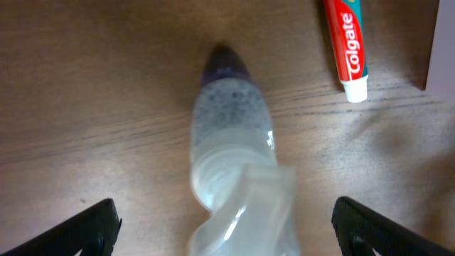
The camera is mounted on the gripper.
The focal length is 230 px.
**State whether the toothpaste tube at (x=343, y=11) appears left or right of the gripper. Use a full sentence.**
Relative to the gripper, the toothpaste tube at (x=343, y=11) is on the right.

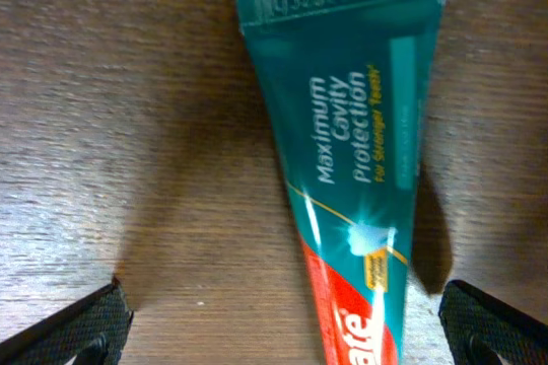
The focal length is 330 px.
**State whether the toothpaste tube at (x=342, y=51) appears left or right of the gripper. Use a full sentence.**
Relative to the gripper, the toothpaste tube at (x=342, y=51) is on the right.

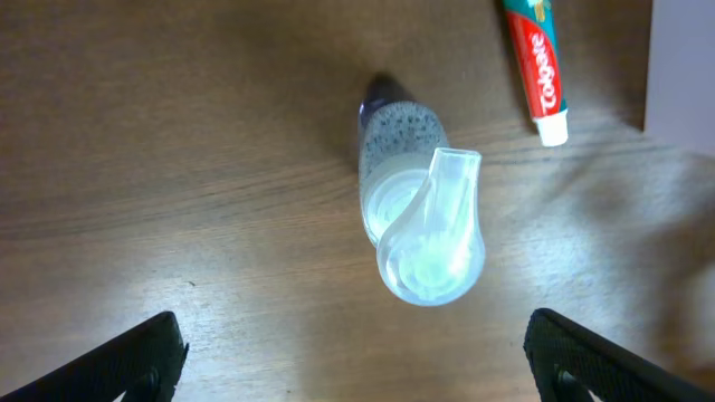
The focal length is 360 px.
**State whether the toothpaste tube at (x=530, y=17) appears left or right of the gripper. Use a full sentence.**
Relative to the gripper, the toothpaste tube at (x=530, y=17) is on the right.

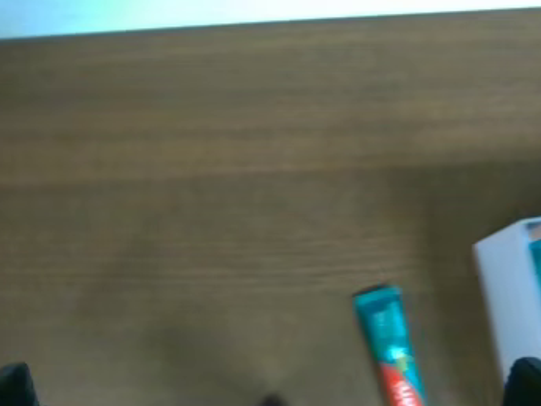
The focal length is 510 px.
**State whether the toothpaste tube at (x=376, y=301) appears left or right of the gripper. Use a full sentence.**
Relative to the gripper, the toothpaste tube at (x=376, y=301) is on the right.

